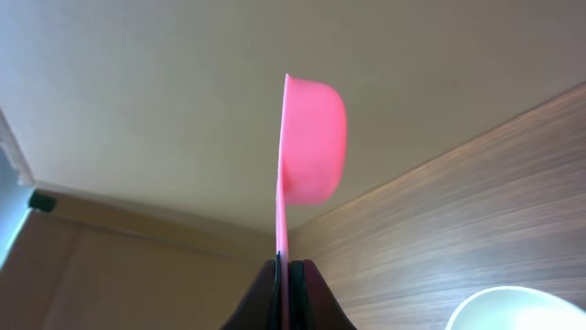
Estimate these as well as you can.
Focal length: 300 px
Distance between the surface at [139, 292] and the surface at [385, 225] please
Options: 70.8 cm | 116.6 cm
70.8 cm

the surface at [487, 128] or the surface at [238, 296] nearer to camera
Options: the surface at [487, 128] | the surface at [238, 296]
the surface at [487, 128]

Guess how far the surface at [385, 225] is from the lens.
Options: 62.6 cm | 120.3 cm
62.6 cm

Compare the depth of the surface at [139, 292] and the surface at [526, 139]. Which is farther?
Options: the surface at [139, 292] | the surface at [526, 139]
the surface at [139, 292]

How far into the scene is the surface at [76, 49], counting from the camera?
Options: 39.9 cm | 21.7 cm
39.9 cm

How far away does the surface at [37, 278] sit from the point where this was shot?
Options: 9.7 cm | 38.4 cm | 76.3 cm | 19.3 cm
76.3 cm

